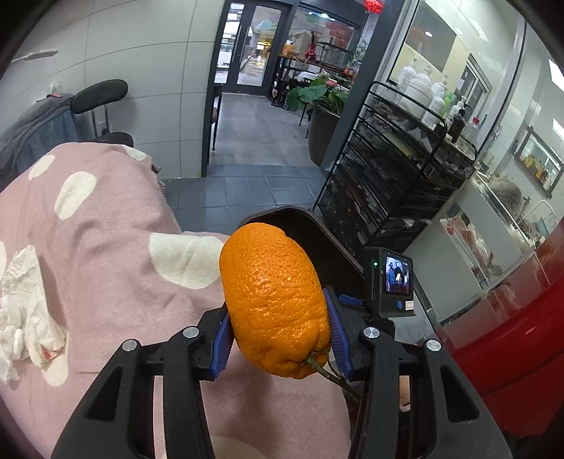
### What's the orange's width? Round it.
approximately 4 centimetres

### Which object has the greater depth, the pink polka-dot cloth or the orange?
the pink polka-dot cloth

